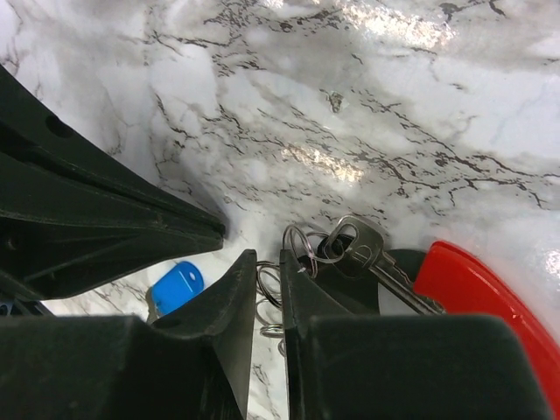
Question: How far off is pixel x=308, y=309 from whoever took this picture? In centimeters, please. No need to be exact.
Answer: 8 cm

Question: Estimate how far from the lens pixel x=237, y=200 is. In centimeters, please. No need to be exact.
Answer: 16 cm

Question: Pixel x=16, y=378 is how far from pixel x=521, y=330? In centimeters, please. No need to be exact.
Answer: 13 cm

